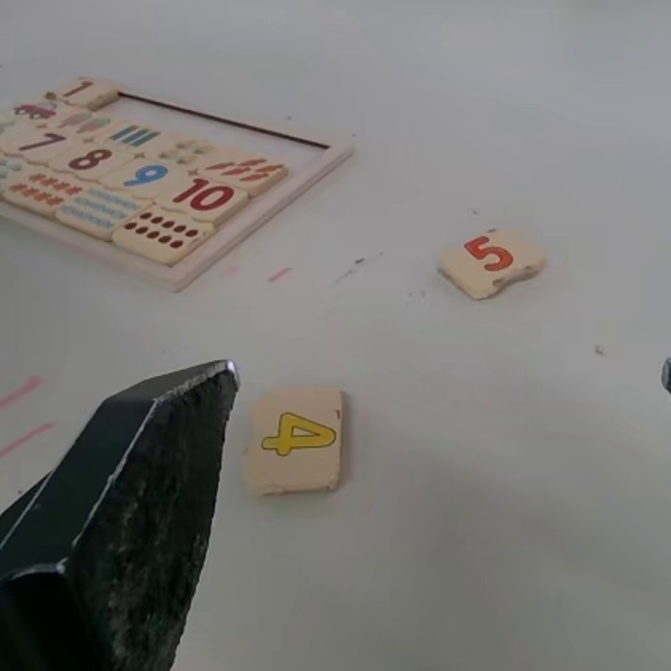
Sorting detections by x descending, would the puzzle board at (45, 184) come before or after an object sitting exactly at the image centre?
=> After.
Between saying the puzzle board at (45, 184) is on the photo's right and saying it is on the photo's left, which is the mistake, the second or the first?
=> The first.
